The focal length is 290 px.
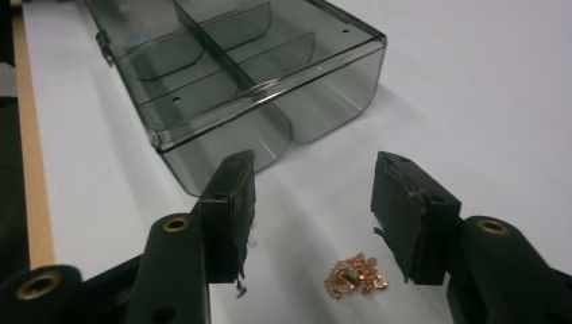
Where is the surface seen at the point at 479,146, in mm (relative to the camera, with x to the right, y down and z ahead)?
(108, -9, 161)

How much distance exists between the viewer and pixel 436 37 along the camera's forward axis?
22.9cm

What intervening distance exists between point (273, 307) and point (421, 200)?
0.255 feet

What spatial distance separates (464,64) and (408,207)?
0.179 m

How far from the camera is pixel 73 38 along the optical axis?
27.2 centimetres

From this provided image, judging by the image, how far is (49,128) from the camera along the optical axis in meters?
0.197

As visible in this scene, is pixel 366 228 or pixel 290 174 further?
pixel 290 174

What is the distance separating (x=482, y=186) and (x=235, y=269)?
132 mm

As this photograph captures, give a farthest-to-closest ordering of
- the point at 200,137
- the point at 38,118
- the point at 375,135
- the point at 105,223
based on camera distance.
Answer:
the point at 38,118
the point at 375,135
the point at 105,223
the point at 200,137

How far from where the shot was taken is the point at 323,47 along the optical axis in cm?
19.3

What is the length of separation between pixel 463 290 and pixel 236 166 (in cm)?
6.7

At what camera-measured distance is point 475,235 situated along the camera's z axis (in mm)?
64

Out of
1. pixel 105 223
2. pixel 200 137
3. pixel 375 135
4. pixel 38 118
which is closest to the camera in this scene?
pixel 200 137

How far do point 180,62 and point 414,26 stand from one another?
19.2 cm

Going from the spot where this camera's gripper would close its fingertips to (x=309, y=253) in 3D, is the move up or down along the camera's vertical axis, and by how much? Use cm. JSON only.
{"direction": "down", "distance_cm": 3.2}

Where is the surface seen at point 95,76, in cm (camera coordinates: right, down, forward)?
(-15.1, -6.9, 23.1)

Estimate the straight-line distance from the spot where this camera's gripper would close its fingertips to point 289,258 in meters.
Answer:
0.040

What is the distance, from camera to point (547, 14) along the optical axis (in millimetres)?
237

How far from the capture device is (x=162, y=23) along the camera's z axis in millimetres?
249

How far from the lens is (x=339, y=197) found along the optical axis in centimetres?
14.8

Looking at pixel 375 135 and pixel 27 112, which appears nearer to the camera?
pixel 375 135

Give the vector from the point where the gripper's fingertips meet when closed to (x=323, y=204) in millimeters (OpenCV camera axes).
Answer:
(10, 12, 33)

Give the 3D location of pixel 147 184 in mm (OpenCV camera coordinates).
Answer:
(-77, 12, 163)

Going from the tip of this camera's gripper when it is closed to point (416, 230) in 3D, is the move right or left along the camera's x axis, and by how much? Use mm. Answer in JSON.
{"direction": "right", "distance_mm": 24}

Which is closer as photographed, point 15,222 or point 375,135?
point 375,135

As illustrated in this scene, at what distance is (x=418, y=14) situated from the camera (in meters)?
0.253

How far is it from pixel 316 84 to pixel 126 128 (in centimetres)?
13.2
